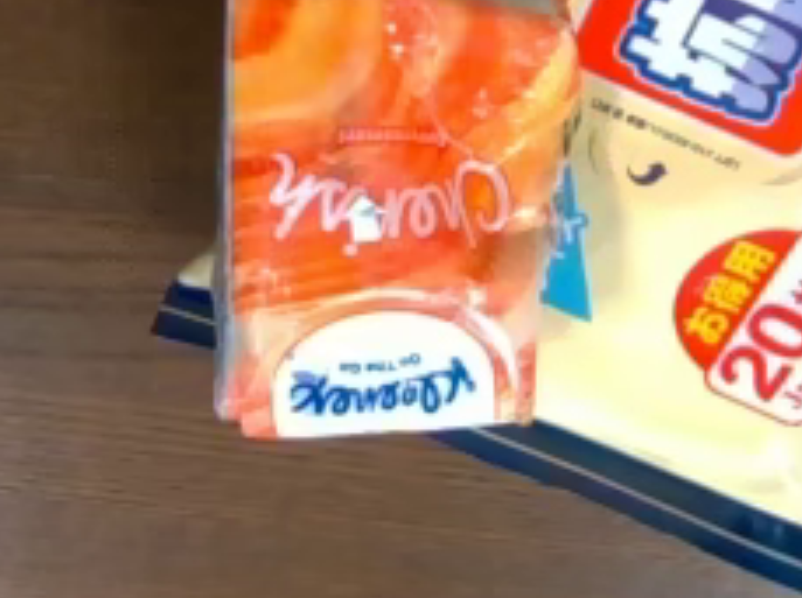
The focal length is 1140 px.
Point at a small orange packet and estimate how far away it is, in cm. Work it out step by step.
Pixel: (401, 71)
Opposite edges: (226, 195), (552, 211)
Span in pixels = √((552 - 226)² + (211 - 195)²) = 326 px
Real span ≈ 5.2 cm
Depth = focal length · real span / span in pixels = 1140 · 5.2 / 326 = 18.2 cm
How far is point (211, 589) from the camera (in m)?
0.25
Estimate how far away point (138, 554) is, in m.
0.24
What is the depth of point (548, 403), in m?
0.22
